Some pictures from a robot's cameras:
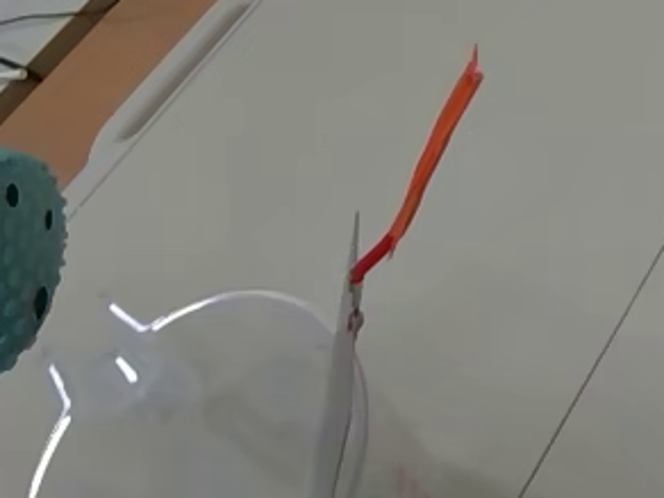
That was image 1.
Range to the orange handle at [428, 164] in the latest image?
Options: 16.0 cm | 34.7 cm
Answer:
34.7 cm
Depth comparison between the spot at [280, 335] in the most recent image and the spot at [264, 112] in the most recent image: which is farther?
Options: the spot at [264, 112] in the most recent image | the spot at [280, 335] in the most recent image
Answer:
the spot at [264, 112] in the most recent image
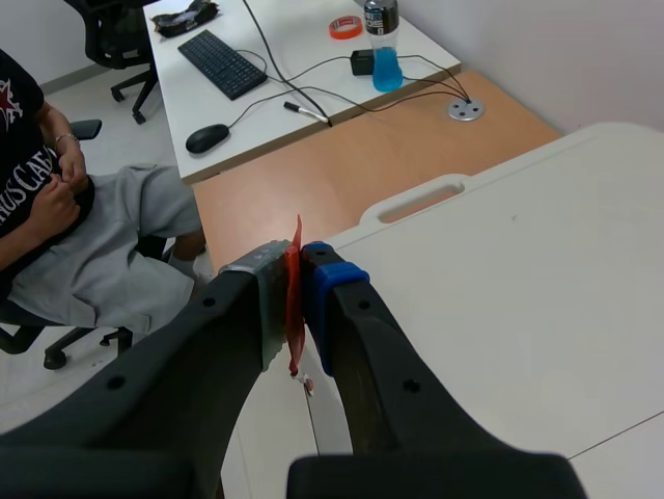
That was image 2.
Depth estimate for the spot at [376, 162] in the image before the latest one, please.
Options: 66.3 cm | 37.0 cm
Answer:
37.0 cm
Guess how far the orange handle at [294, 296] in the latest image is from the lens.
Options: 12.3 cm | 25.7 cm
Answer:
12.3 cm
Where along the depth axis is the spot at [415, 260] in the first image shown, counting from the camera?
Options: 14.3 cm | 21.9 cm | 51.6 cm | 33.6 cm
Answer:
33.6 cm
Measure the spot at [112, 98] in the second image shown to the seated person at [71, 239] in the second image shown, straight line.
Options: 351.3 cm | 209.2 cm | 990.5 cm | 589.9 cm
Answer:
209.2 cm
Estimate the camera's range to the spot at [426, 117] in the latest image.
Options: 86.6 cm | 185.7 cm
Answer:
86.6 cm
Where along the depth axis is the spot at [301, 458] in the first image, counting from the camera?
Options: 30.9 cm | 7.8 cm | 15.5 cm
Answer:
30.9 cm
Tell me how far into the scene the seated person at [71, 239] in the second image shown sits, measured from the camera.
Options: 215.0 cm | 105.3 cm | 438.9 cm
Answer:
105.3 cm
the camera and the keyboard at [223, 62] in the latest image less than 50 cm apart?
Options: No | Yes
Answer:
No
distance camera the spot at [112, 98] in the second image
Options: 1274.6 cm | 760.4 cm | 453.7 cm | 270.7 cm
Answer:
270.7 cm
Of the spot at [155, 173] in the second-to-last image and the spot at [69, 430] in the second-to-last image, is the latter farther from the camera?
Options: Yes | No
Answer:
No
